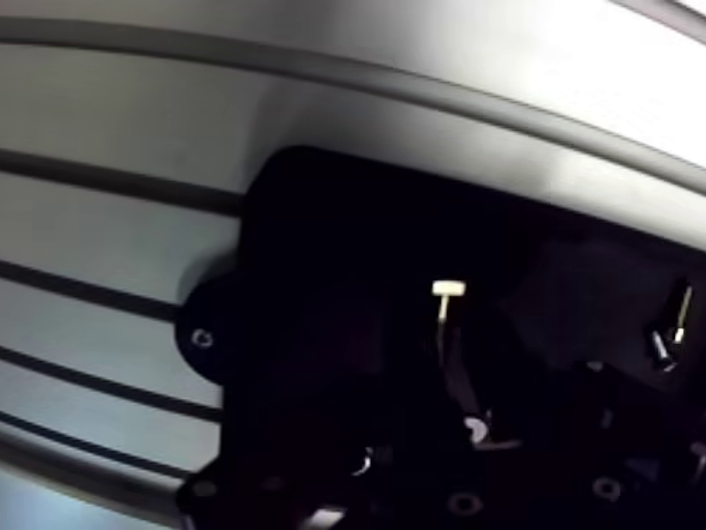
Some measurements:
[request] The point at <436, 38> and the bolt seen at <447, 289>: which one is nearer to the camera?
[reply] Closer: the point at <436, 38>
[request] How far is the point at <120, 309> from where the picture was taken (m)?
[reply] It's roughly 0.201 metres from the lens.
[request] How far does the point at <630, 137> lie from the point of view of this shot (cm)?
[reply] I'd estimate 15.6 centimetres.
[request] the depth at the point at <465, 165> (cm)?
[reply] Its depth is about 16.6 centimetres.
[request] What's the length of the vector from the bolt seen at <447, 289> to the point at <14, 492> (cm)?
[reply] The distance is about 27.7 centimetres.
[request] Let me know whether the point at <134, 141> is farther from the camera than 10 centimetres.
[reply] Yes
